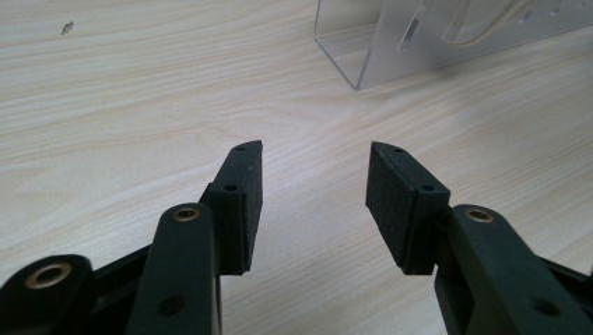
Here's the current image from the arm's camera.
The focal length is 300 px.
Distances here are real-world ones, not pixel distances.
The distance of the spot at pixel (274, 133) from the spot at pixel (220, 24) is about 0.12 m.
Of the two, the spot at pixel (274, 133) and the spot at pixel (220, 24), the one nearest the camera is the spot at pixel (274, 133).
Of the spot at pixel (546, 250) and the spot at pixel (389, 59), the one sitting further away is the spot at pixel (389, 59).
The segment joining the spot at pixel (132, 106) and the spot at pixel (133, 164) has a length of 0.04 m.
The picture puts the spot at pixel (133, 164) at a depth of 0.16 m.
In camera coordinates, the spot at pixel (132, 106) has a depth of 0.19 m.
